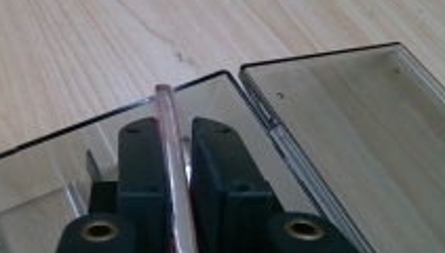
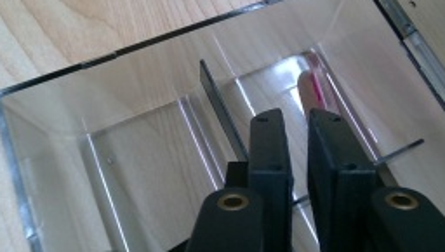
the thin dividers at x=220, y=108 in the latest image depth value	14.9 cm
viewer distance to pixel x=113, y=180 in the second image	15.2 cm
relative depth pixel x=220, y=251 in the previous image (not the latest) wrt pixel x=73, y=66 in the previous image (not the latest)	-15.0 cm
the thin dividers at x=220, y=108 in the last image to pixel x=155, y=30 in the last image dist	5.4 cm
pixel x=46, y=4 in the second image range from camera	18.0 cm
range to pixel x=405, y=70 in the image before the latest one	27.4 cm
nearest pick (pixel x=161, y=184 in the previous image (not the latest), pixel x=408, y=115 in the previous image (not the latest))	pixel x=161, y=184 in the previous image (not the latest)
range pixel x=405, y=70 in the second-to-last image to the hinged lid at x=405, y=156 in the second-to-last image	5.5 cm
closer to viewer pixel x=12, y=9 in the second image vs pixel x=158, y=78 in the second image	pixel x=158, y=78 in the second image
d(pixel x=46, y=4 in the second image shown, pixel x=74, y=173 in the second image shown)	8.2 cm
